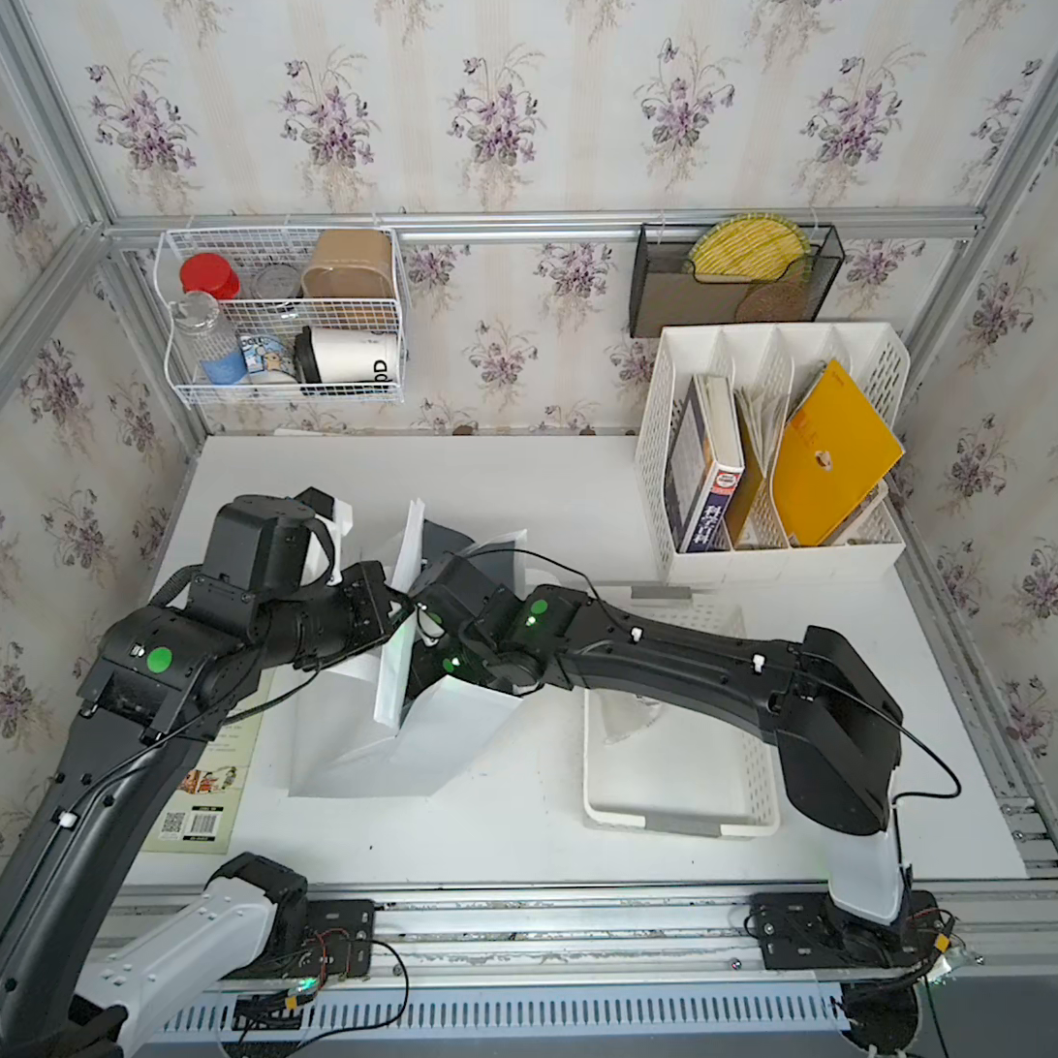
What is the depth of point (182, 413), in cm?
119.6
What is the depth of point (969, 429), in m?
1.055
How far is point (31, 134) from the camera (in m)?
0.834
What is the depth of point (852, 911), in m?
0.635
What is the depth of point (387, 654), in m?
0.615
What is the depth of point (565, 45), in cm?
82.7
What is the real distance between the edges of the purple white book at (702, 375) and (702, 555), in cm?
24.2
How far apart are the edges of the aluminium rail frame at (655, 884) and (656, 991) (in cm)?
9.8
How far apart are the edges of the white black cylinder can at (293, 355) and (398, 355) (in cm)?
13.7
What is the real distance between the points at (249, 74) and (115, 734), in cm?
77.9
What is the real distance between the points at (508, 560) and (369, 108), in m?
0.581
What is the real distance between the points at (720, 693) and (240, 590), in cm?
33.9
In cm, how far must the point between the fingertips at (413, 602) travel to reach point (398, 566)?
3.7
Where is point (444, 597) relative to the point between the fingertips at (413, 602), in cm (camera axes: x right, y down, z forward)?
3.3, -0.9, -3.4
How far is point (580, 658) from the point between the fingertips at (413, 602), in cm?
18.3
